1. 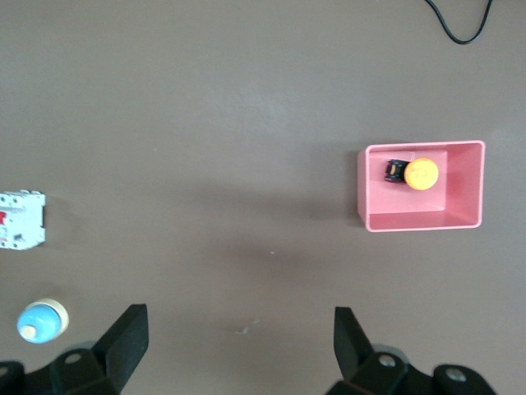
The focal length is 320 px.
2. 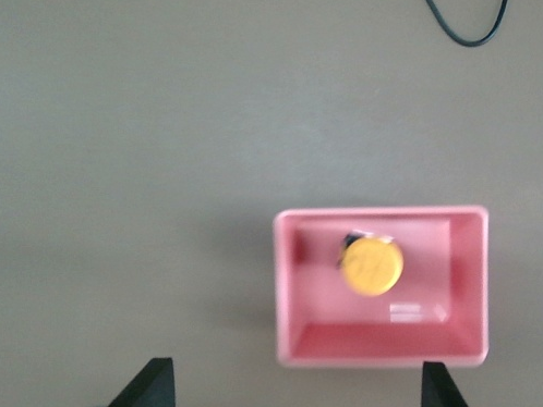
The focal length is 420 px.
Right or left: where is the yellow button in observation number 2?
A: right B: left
A
